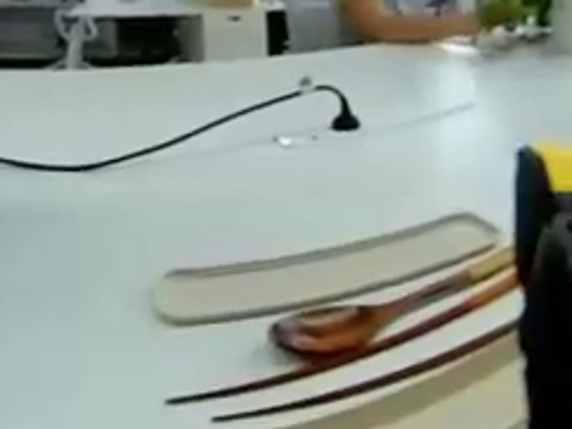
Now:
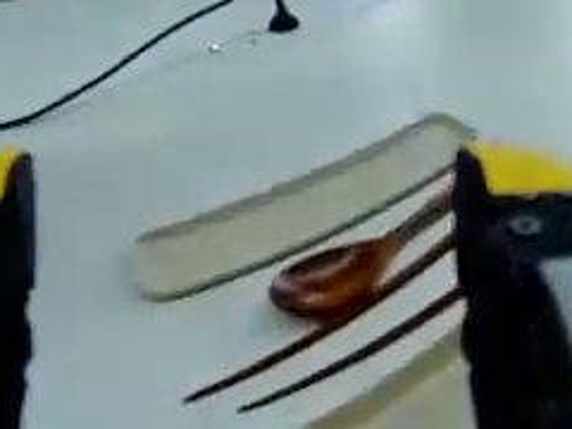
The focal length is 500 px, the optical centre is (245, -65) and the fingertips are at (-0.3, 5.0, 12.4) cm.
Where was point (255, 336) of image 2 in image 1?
[251, 365]
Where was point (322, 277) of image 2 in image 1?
[319, 325]
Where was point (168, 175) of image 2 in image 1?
[208, 229]
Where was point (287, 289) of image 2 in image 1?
[284, 329]
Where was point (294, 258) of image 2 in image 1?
[305, 309]
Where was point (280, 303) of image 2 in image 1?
[277, 341]
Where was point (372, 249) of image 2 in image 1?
[375, 310]
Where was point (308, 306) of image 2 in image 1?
[301, 346]
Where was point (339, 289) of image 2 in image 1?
[333, 337]
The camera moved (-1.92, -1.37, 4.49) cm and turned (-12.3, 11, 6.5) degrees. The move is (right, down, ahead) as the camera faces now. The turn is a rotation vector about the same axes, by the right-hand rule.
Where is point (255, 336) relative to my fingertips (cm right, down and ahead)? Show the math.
Match in image 1: (251, 365)
Lens distortion: too large to triangulate
Depth by eye ≈ 17.8 cm
Right of the camera ≈ 0.5 cm
Down from the camera ≈ 18.8 cm
From the fingertips = (right, down, depth) - fingertips = (0.5, 18.8, 17.8) - (-0.3, 5.0, 12.4) = (0.8, 13.8, 5.4) cm
Would closing now pinch that exact spot? no
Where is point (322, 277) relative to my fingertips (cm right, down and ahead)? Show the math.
Match in image 1: (319, 325)
Lens distortion: too large to triangulate
Depth by eye ≈ 19.8 cm
Right of the camera ≈ 3.7 cm
Down from the camera ≈ 16.5 cm
From the fingertips = (right, down, depth) - fingertips = (3.7, 16.5, 19.8) - (-0.3, 5.0, 12.4) = (4.0, 11.5, 7.4) cm
Would closing now pinch that exact spot? no
